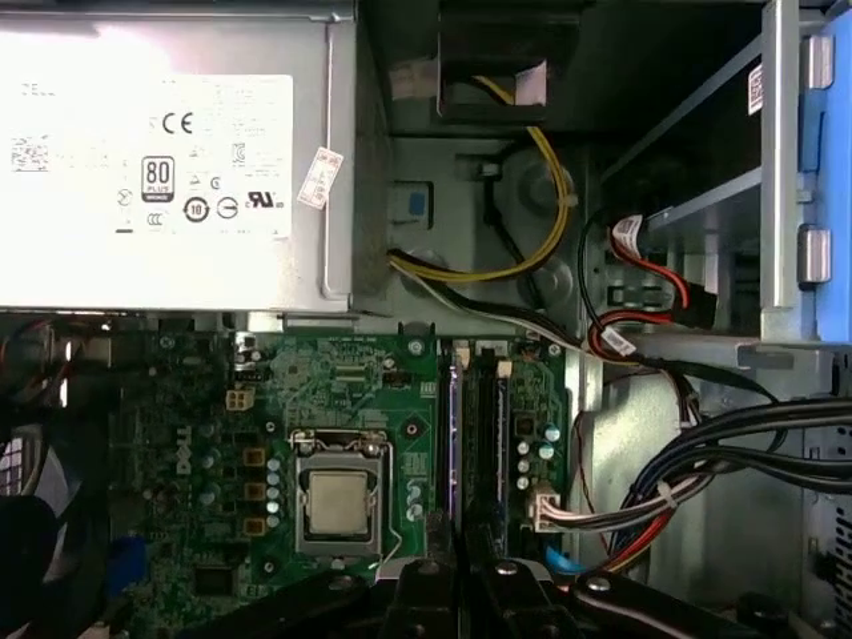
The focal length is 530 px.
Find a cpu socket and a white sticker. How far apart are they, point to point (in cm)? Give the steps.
Cpu socket: pixel (338, 518), depth ≈ 27.3 cm
White sticker: pixel (326, 163), depth ≈ 13.6 cm
Gap in the image plane ≈ 14.3 cm
Depth gap = 27.3 - 13.6 = 13.7 cm
Straight-line distance = sqrt(gap in the image plane^2 + depth gap^2) = sqrt(14.3^2 + 13.7^2) = 19.8 cm
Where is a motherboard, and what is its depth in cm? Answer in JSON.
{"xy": [273, 455], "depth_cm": 27.8}
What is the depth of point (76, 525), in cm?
21.3
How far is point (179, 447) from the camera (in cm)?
28.0
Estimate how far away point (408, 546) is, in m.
0.278
